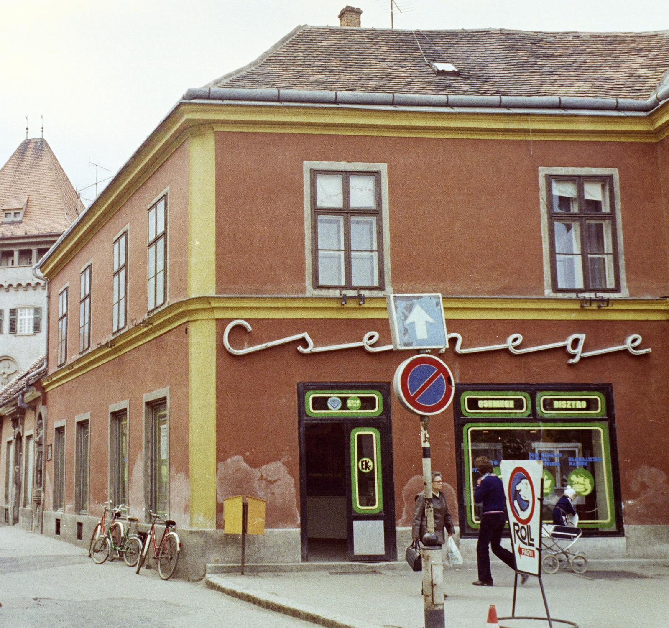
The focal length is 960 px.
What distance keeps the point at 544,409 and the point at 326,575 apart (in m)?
4.48

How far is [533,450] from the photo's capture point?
15.4 meters

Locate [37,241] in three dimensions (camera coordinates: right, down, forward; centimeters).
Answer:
(-1996, -487, 6419)

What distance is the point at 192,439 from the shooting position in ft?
48.3

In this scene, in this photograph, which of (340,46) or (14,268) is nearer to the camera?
(340,46)

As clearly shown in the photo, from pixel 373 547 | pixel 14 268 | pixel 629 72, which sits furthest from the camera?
pixel 14 268

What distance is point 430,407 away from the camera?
885 centimetres

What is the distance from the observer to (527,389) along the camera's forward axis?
15.5 m

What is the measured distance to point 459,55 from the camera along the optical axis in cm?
1850

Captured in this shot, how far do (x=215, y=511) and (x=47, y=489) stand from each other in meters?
12.9

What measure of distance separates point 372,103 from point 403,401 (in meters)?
7.95

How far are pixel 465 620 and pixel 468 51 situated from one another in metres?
12.4

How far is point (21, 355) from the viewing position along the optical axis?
64562mm

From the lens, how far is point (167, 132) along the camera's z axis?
16062mm

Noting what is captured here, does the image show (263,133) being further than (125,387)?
No

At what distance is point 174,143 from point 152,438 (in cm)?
531

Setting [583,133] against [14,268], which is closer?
[583,133]

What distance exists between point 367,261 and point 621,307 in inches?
167

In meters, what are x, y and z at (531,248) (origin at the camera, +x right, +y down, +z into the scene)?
(3.26, -1.08, 15.80)

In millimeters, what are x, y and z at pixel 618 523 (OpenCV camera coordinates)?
(4524, 3332, 15211)

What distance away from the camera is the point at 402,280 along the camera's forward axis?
50.5 ft

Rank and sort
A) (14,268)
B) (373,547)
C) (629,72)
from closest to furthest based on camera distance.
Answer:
(373,547)
(629,72)
(14,268)

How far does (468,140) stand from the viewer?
16.0 m
